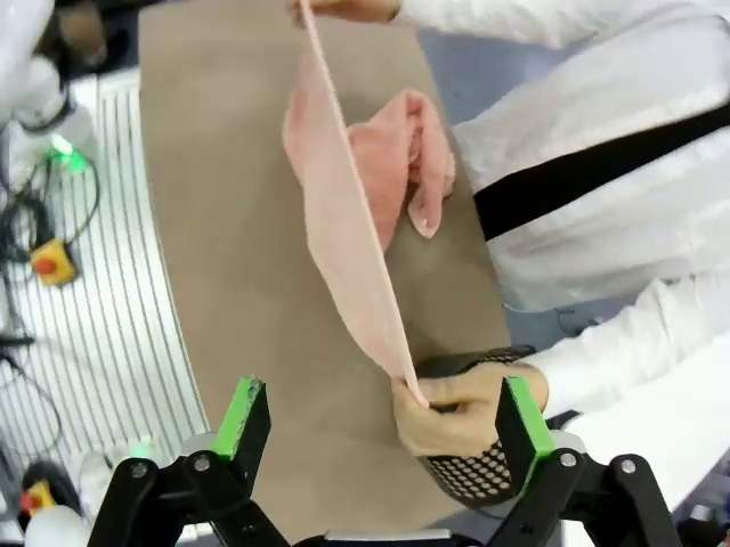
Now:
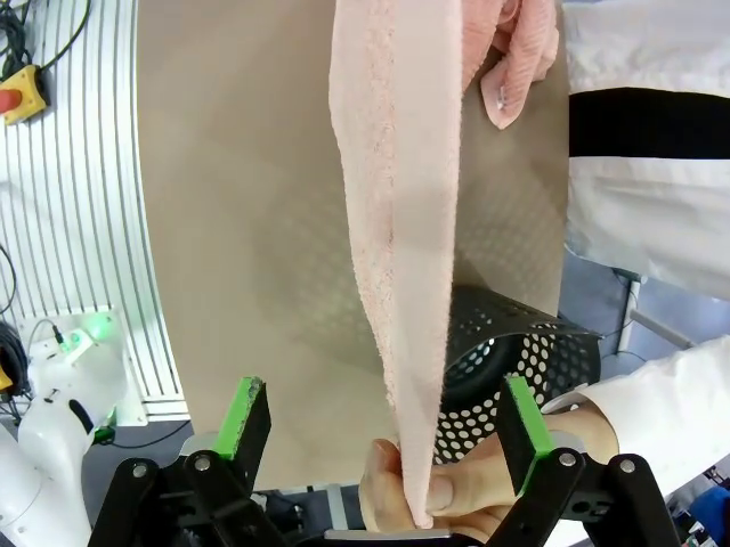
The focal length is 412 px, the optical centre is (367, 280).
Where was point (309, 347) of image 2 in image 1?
[328, 430]
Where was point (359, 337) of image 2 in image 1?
[365, 415]
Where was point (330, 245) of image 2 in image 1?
[328, 348]
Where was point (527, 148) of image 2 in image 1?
[453, 243]
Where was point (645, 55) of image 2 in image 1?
[515, 146]
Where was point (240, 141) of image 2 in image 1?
[248, 283]
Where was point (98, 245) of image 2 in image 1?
[136, 385]
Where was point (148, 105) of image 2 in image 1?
[174, 264]
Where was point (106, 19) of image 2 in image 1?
[115, 200]
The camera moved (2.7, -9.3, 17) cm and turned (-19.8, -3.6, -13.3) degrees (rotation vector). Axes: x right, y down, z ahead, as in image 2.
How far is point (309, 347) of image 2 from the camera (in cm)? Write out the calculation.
Match in image 1: (328, 430)
Lens distortion: too large to triangulate
Depth by eye ≈ 56.3 cm
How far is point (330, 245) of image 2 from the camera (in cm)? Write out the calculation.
Match in image 1: (328, 348)
Lens distortion: small
Corrected for the turn = (328, 348) rotated by (19.8, 3.6, 13.3) degrees = (356, 198)
Disparity in y = 198 − 245 = -47 px
Pixels from centre = 198 − 280 = -82 px
Depth = (focal length × move down − pixels from centre × move ahead) ÷ disparity = (412 × (-9.3) − (-82) × 17) ÷ (-47) = (-3831.6 − (-1394)) ÷ (-47) = -2437.6 ÷ (-47) = 51.9 cm
